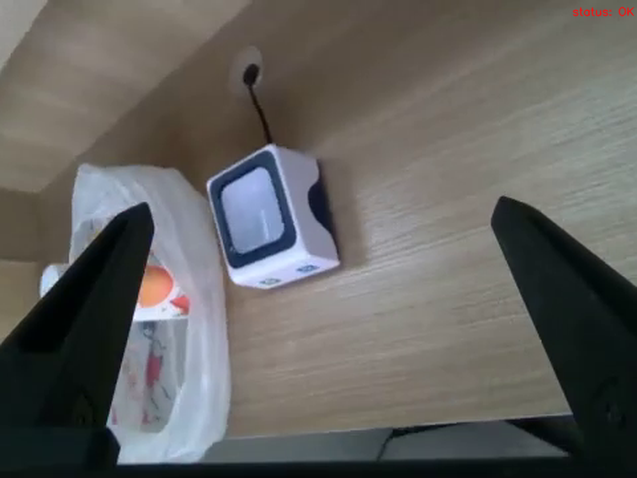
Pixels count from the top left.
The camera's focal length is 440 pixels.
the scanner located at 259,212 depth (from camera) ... 37.1 cm
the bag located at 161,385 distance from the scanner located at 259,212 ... 24.5 cm
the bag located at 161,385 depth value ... 47.1 cm
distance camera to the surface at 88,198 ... 47.5 cm
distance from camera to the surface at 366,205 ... 37.5 cm
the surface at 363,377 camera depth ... 35.5 cm
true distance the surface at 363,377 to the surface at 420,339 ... 5.8 cm
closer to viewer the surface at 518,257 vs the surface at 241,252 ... the surface at 518,257
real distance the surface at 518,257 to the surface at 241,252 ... 28.9 cm
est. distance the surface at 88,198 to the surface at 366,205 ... 32.0 cm
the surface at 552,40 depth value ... 31.2 cm
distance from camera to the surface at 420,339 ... 33.5 cm
